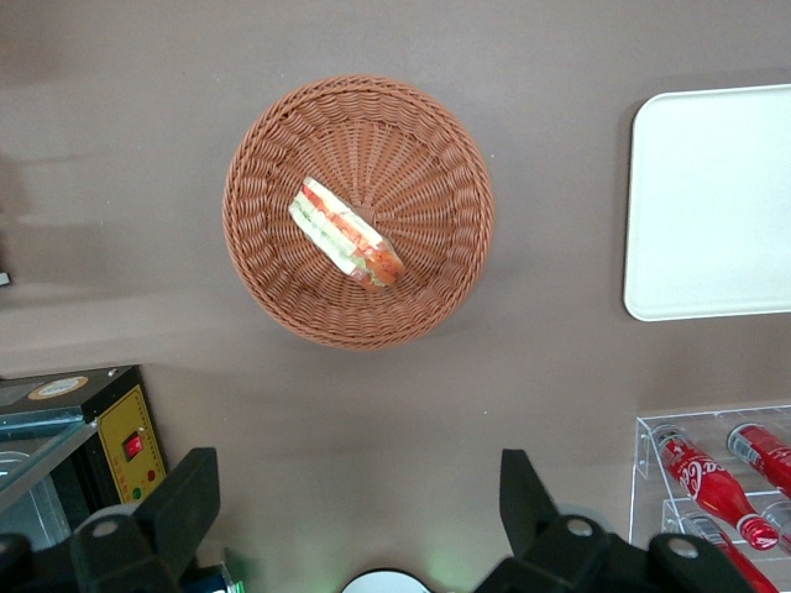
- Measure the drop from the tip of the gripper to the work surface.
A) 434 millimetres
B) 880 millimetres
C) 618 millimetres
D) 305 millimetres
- A
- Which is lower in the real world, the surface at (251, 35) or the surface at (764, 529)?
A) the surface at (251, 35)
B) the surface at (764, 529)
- A
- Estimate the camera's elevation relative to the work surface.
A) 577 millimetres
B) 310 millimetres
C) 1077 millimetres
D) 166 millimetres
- A
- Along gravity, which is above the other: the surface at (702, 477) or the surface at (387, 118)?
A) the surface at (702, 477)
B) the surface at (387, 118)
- A
